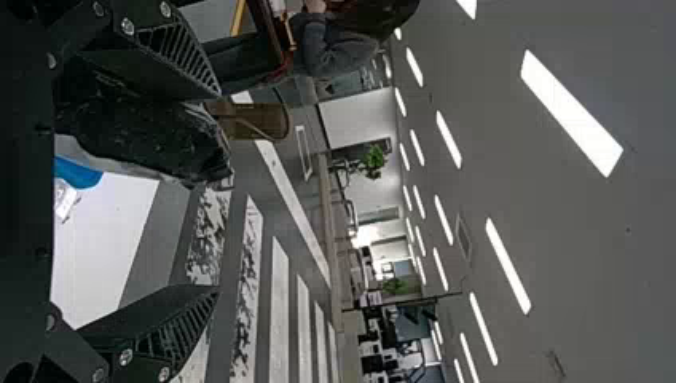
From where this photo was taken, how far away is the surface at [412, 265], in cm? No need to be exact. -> 1119 cm.
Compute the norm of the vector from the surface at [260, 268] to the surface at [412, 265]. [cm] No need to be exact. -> 858 cm.
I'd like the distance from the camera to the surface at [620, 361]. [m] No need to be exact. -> 2.54 m.
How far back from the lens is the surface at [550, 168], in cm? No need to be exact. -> 296 cm.
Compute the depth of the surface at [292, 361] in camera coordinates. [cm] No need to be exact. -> 370 cm.
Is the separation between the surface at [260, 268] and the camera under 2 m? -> Nope.
